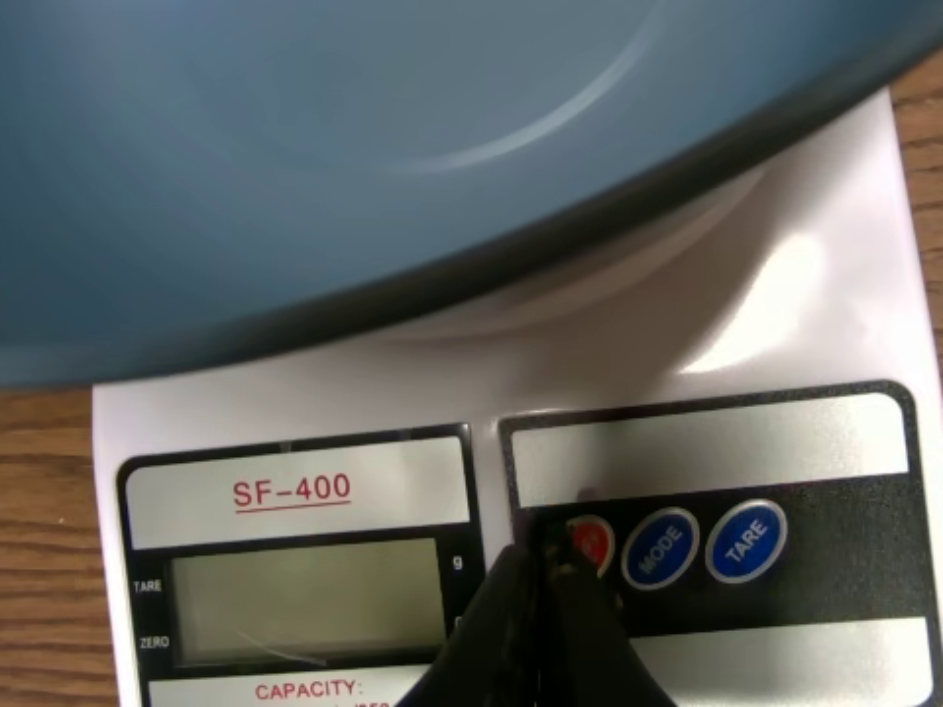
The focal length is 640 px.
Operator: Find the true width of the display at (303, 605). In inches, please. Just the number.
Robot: 0.8
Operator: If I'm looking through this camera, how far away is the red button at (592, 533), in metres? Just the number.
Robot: 0.109
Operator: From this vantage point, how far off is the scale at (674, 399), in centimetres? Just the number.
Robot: 10.8
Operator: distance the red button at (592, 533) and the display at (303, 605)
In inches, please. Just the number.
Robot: 2.1
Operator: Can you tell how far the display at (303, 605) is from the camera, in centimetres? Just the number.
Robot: 11.4
